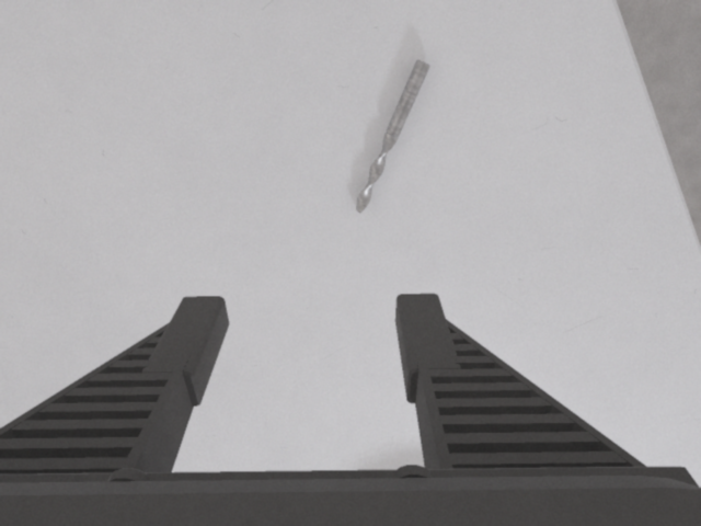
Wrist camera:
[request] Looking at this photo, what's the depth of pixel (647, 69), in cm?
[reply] 103.4 cm
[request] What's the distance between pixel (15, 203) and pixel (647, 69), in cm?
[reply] 127.9 cm
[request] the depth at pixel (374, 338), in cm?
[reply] 20.6 cm
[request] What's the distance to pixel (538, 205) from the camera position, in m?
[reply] 0.174 m
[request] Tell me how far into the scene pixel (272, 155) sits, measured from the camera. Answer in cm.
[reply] 16.2 cm
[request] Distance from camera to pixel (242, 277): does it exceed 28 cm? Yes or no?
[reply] No
